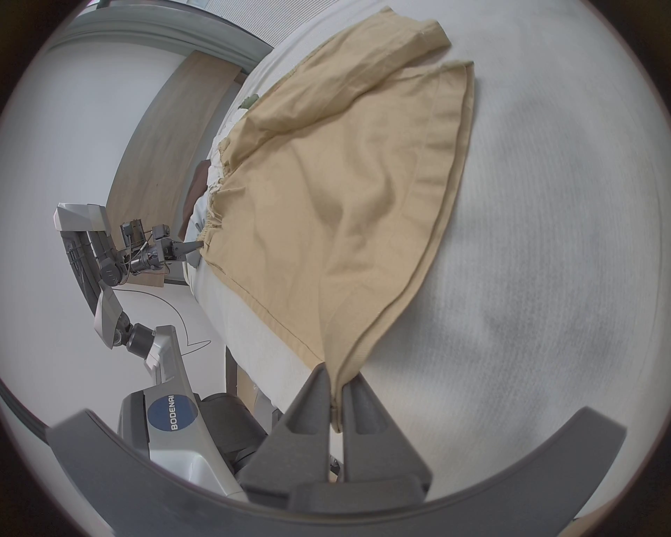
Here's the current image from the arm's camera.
> Is point (463, 367) nearer to the point the photo was taken from than point (260, 184)?
yes
> How far back from the lens is point (442, 358)? [centimetres]
7.9 cm
> Who is nearer to the camera, point (304, 334) or point (446, 249)?
point (446, 249)
> How far back is point (298, 239) relative to point (311, 340), as seen by the camera? [centimetres]
2.5 cm
